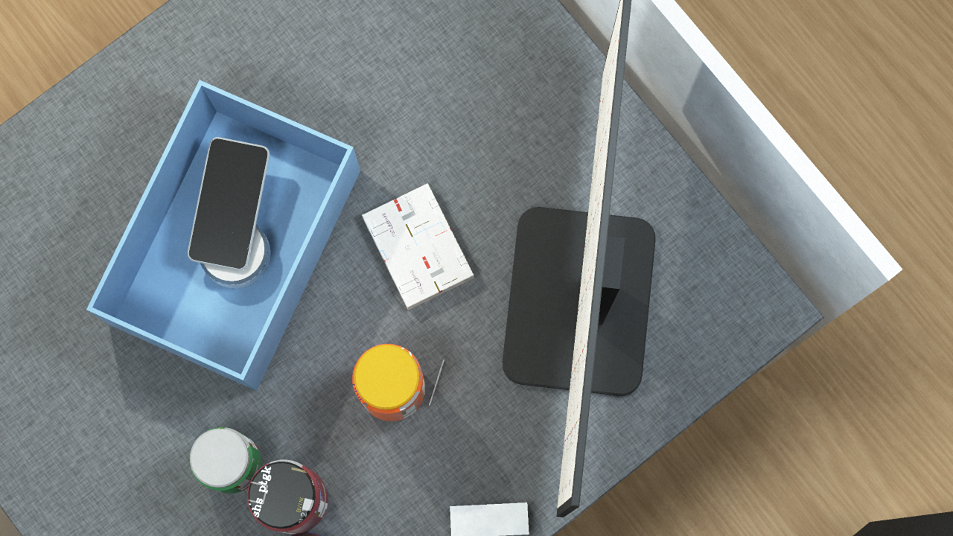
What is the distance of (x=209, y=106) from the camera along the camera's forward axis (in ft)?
6.876

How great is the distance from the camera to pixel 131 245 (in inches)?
79.70

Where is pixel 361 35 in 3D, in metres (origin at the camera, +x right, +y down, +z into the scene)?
(-0.145, -0.292, 2.158)

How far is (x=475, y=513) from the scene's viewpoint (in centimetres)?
203.5

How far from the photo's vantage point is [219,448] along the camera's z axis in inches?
77.34

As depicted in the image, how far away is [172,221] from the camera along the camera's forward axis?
211.4cm

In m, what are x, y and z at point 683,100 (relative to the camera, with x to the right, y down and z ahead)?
(0.251, -0.203, 2.089)

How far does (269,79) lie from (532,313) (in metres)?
0.443

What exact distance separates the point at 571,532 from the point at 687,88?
92.6 cm

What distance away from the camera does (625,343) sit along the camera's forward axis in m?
2.079

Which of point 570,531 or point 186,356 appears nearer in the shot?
point 186,356

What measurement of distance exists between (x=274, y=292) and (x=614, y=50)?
0.564 meters

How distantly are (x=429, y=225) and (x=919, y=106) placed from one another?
1.099 m

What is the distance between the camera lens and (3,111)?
9.295 feet

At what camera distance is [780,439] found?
2.735 metres

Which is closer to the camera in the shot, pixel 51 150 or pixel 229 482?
pixel 229 482

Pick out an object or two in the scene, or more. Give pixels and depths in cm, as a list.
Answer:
- monitor [558, 287]: 209.1 cm
- block [490, 519]: 203.3 cm
